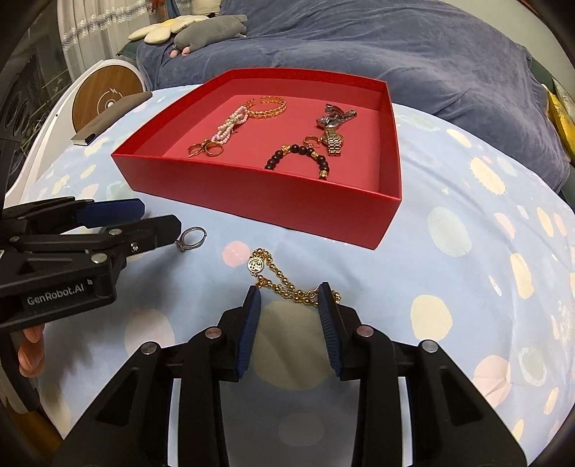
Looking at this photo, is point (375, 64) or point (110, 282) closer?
point (110, 282)

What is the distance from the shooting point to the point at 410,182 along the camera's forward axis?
0.18m

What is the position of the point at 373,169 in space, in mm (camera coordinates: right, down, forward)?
(79, -59, 187)

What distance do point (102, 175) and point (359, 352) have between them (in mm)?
336

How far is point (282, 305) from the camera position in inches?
4.86

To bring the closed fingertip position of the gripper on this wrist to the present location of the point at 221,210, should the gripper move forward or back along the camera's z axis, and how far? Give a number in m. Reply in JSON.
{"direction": "forward", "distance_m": 0.034}

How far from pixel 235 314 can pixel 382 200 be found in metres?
0.09

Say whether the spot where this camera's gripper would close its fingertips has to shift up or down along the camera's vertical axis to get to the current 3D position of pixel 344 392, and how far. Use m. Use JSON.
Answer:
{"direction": "down", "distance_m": 0.047}

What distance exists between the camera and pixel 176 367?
0.06 meters

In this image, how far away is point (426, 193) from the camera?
171mm

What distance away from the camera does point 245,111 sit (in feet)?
0.81

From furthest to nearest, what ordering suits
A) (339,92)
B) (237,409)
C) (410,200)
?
(339,92), (410,200), (237,409)

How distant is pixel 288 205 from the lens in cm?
13.3

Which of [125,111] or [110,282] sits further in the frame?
[125,111]

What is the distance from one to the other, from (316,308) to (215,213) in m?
0.10

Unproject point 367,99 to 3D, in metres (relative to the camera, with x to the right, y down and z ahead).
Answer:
(0.112, -0.188, 0.256)

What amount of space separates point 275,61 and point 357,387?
917 mm

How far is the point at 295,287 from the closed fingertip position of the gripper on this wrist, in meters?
0.006

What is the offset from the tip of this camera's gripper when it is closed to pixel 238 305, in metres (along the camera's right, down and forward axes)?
(-0.030, 0.006, -0.005)

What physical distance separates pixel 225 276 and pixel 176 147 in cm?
18.3

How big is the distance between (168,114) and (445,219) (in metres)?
0.30

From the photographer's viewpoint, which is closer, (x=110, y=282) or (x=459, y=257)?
(x=110, y=282)

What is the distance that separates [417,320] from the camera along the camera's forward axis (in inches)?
4.44

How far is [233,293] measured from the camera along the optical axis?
12.9cm

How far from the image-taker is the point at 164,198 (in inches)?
7.06

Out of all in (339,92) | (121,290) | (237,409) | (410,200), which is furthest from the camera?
(339,92)

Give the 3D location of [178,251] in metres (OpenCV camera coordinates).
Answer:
(-0.079, 0.013, 0.147)
